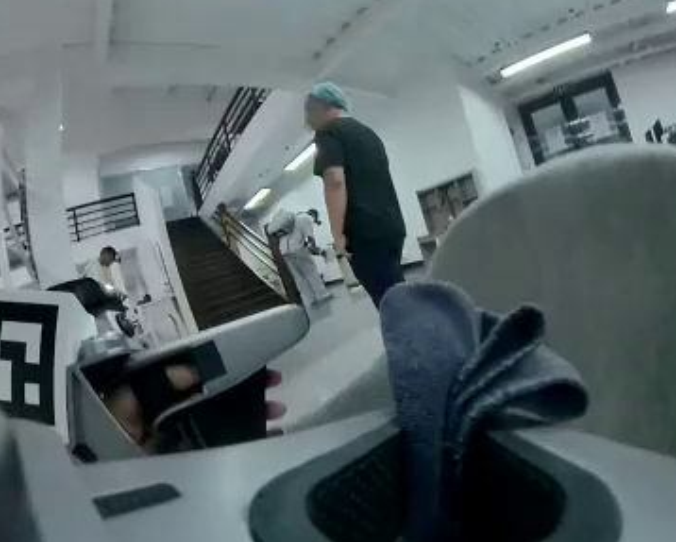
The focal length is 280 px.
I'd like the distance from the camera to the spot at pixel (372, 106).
383 cm
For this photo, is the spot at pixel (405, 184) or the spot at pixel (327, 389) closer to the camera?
the spot at pixel (327, 389)
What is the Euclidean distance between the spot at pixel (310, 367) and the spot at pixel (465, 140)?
290 cm
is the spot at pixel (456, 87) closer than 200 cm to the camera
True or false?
false
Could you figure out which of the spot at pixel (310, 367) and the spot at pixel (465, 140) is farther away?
the spot at pixel (465, 140)
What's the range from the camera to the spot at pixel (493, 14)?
207 cm
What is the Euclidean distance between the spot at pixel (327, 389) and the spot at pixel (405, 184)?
290 cm
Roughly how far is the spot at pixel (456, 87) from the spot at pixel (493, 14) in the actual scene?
95 cm
